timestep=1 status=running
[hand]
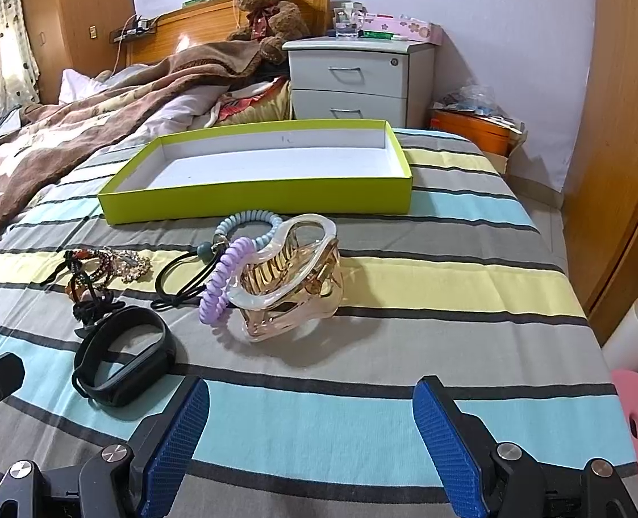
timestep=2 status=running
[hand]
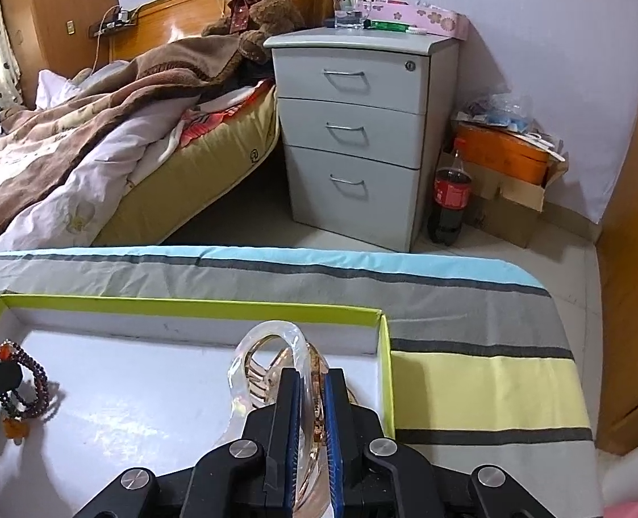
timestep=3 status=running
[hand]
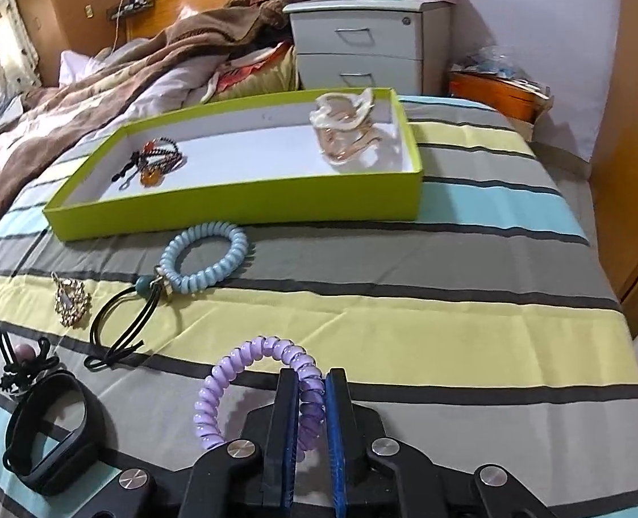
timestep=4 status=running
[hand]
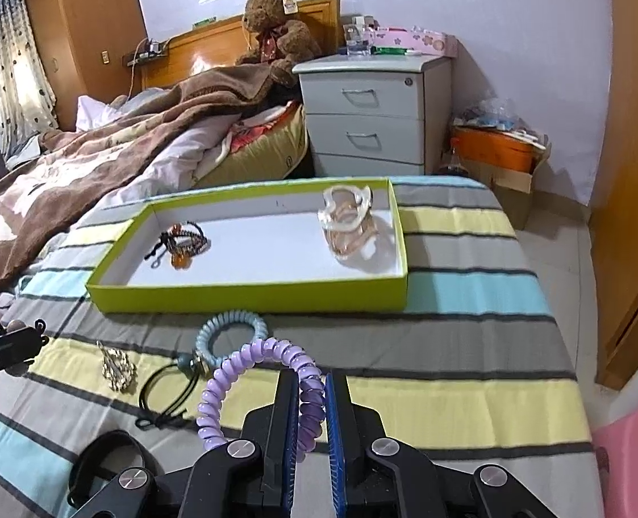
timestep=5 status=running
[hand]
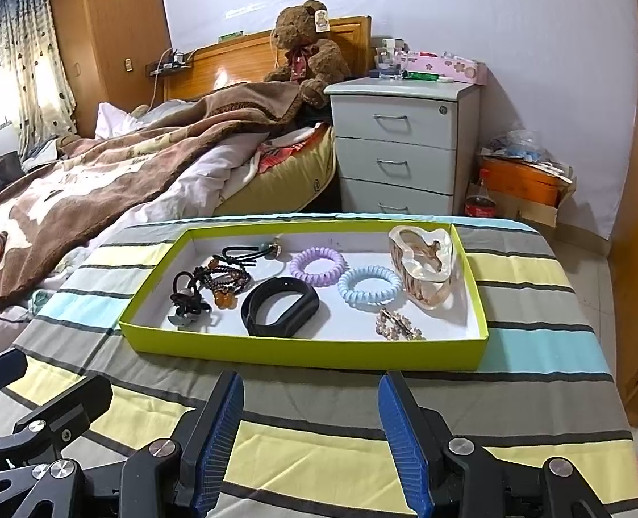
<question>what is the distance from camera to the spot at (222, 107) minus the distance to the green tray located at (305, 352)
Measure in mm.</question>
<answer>The spot at (222, 107) is farther from the camera than the green tray located at (305, 352) by 908 mm.</answer>
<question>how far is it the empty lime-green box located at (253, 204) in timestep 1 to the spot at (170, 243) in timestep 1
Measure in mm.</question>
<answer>The empty lime-green box located at (253, 204) in timestep 1 and the spot at (170, 243) in timestep 1 are 74 mm apart.</answer>
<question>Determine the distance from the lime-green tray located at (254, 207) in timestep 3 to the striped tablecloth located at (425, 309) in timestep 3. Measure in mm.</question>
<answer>The distance from the lime-green tray located at (254, 207) in timestep 3 to the striped tablecloth located at (425, 309) in timestep 3 is 112 mm.</answer>
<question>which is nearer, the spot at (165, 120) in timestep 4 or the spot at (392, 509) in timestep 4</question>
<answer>Between the spot at (165, 120) in timestep 4 and the spot at (392, 509) in timestep 4, the one closer to the camera is the spot at (392, 509) in timestep 4.</answer>
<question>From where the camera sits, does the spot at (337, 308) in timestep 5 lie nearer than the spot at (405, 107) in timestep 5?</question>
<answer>yes</answer>
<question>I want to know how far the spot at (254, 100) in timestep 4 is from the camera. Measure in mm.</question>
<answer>The camera's distance to the spot at (254, 100) in timestep 4 comes out to 1082 mm.</answer>
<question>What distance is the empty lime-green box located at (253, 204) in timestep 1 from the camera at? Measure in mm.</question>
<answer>The empty lime-green box located at (253, 204) in timestep 1 appears at a camera distance of 277 mm.</answer>
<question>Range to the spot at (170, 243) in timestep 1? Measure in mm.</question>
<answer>Measured from the camera, the spot at (170, 243) in timestep 1 is 263 mm away.</answer>
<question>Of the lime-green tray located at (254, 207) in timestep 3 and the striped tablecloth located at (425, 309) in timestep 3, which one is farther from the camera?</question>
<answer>Of the striped tablecloth located at (425, 309) in timestep 3 and the lime-green tray located at (254, 207) in timestep 3, the one farther from the camera is the lime-green tray.</answer>
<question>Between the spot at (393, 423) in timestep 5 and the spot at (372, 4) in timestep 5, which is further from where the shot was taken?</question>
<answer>Comparing how far the spot at (372, 4) in timestep 5 and the spot at (393, 423) in timestep 5 are from the camera, the farther is the spot at (372, 4) in timestep 5.</answer>
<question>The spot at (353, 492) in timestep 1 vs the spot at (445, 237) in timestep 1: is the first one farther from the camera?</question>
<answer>no</answer>
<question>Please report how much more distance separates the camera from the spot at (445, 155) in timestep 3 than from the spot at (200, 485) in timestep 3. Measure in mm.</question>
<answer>The additional distance from the camera to the spot at (445, 155) in timestep 3, beyond the spot at (200, 485) in timestep 3, is 196 mm.</answer>
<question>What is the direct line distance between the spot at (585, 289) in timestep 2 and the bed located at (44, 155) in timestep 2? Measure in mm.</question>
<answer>The segment joining the spot at (585, 289) in timestep 2 and the bed located at (44, 155) in timestep 2 has a length of 1617 mm.</answer>
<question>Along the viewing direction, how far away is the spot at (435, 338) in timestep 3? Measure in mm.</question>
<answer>Seen from the camera, the spot at (435, 338) in timestep 3 lies at a depth of 147 mm.</answer>
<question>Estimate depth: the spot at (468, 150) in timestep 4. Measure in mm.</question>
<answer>The camera is separated from the spot at (468, 150) in timestep 4 by 1083 mm.</answer>
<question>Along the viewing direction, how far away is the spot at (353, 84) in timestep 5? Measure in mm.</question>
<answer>The range from the camera to the spot at (353, 84) in timestep 5 is 1006 mm.</answer>
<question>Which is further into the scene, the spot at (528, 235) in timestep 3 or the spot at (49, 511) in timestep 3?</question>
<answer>Comparing how far the spot at (528, 235) in timestep 3 and the spot at (49, 511) in timestep 3 are from the camera, the farther is the spot at (528, 235) in timestep 3.</answer>
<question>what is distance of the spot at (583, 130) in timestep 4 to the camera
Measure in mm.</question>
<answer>The spot at (583, 130) in timestep 4 sits 979 mm from the camera.</answer>
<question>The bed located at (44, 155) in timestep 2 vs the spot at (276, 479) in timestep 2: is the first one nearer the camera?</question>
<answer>no</answer>
